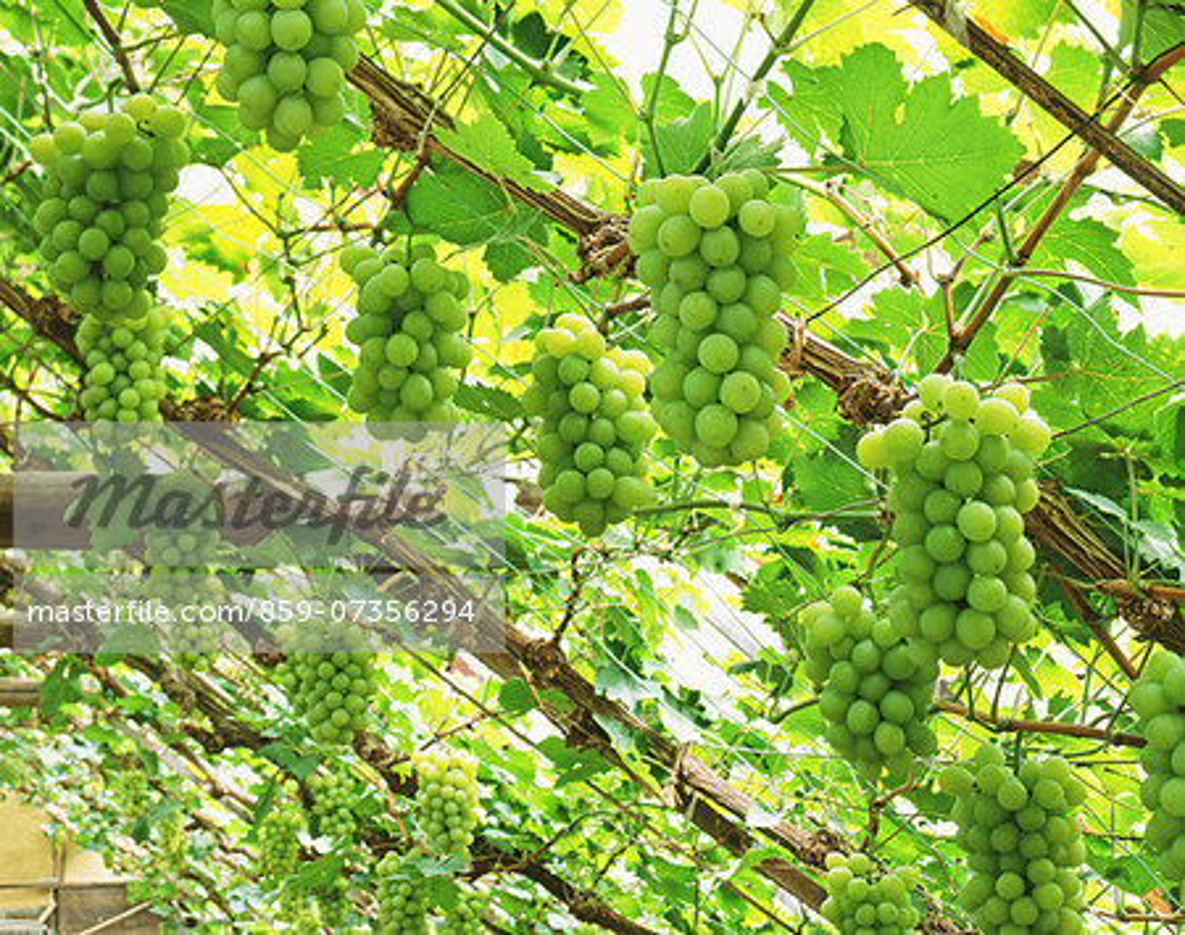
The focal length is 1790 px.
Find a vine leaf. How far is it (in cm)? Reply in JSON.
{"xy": [907, 130], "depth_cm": 114.2}
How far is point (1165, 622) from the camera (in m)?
1.263
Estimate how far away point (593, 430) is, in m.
1.245
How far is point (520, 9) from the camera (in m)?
1.501
